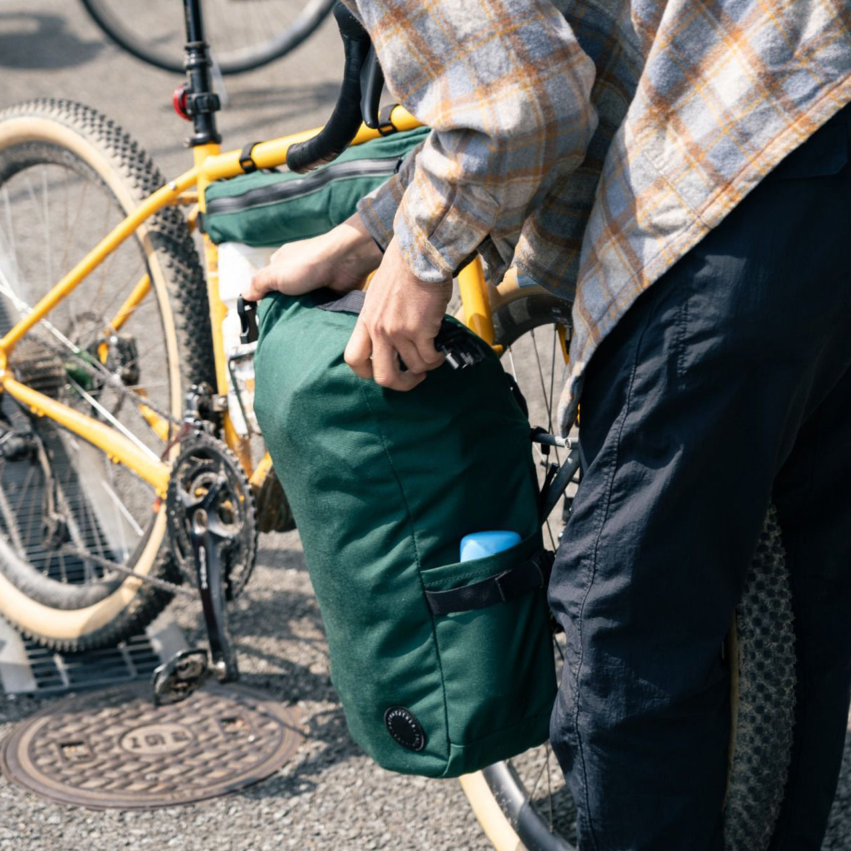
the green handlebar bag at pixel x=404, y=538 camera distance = 1.73 meters
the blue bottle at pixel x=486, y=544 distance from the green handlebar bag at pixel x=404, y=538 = 0.08 meters
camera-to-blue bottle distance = 1.73 meters
